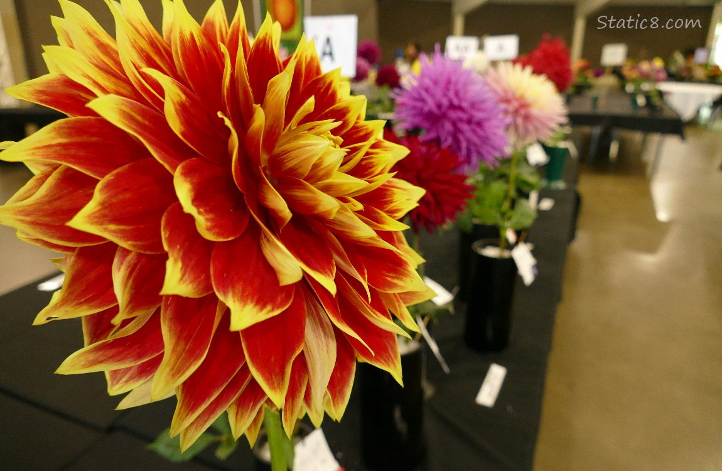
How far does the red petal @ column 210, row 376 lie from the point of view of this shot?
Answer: 0.374 m
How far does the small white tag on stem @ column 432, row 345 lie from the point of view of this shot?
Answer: 0.805 m
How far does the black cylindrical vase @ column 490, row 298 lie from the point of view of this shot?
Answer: 0.901 m
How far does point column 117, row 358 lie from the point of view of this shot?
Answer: 0.372 m
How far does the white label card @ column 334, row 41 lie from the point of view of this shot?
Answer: 1.774 m
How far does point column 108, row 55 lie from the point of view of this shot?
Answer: 0.386 m
